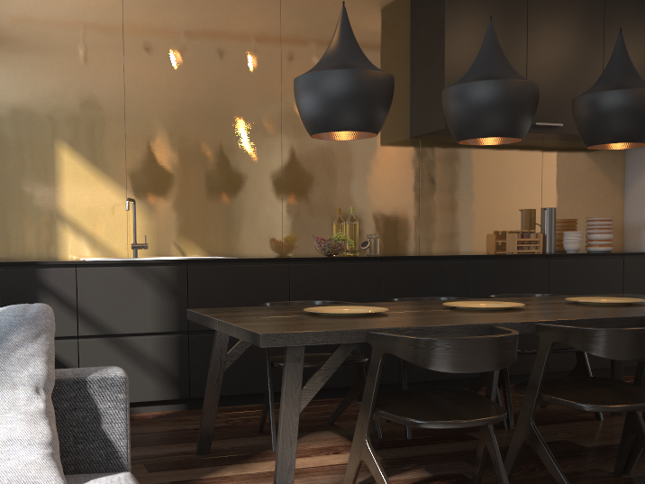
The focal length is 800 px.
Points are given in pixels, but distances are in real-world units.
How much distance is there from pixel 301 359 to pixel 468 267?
2792 millimetres

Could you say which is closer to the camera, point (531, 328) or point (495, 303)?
point (531, 328)

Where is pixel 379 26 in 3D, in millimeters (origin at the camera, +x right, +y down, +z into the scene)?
(400, -1525, 5838)

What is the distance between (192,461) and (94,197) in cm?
221

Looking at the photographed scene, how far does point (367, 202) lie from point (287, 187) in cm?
61

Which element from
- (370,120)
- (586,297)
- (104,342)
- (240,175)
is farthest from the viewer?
(240,175)

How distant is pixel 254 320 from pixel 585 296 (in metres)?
2.06

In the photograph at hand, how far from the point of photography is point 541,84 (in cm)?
579

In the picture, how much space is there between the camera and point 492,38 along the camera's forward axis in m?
3.57

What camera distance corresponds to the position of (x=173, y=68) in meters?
5.27

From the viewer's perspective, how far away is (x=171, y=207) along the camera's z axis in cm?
525

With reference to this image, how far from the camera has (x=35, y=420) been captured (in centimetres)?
172

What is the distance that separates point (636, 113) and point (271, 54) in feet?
8.64

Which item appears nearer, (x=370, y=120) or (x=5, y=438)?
(x=5, y=438)

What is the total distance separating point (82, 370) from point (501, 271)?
3.87 metres

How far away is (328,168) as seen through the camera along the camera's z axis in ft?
18.6

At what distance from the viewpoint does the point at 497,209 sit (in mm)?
6217

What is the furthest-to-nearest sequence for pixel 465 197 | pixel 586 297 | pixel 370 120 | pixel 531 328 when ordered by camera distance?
pixel 465 197 → pixel 586 297 → pixel 370 120 → pixel 531 328

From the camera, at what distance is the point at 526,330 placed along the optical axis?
9.78 ft

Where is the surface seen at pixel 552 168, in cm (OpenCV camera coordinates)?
(179, -56, 641)

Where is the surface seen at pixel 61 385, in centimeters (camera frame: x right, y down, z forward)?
(-64, 35, 190)

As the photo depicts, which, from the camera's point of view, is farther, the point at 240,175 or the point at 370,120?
the point at 240,175

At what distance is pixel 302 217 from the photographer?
5.60 m
